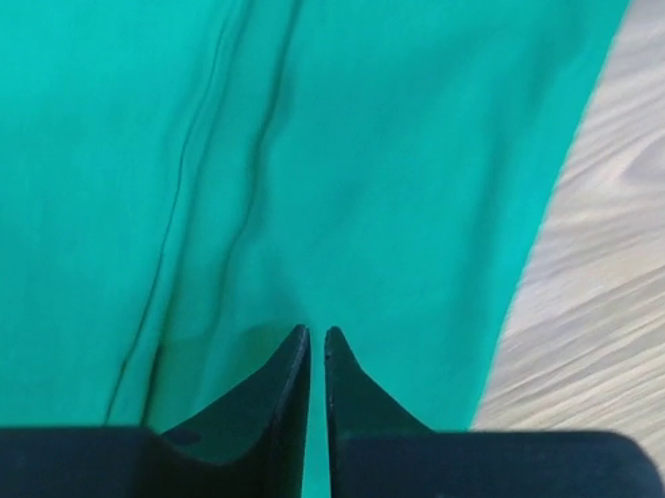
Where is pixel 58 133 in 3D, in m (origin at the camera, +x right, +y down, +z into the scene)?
(-0.074, -0.031, 0.145)

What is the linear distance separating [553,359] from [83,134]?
7.27 inches

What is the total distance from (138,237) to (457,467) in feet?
0.457

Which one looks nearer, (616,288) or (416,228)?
(416,228)

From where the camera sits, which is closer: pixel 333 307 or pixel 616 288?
pixel 333 307

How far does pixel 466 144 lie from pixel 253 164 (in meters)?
0.071

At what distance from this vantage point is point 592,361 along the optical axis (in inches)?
8.47

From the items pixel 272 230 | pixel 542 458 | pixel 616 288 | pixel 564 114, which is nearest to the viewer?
pixel 542 458

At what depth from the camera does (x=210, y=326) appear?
0.167 meters

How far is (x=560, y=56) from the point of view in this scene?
18.3cm

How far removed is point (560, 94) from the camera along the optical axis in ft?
0.607

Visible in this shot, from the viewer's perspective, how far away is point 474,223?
18.3 cm

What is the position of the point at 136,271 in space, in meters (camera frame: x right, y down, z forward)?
(-0.057, 0.007, 0.155)

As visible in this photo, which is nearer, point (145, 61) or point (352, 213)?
point (145, 61)

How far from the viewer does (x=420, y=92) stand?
173mm

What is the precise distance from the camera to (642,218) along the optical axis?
0.208 meters

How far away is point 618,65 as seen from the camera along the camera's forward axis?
0.191 m

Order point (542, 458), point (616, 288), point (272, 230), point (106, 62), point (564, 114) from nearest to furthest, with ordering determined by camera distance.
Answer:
point (542, 458)
point (106, 62)
point (272, 230)
point (564, 114)
point (616, 288)

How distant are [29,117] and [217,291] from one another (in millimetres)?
70

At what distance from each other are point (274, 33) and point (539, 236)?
117mm

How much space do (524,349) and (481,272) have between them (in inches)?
1.61

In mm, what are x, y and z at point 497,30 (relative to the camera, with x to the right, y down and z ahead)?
(54, -71, 175)

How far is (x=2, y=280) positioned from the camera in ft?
0.479
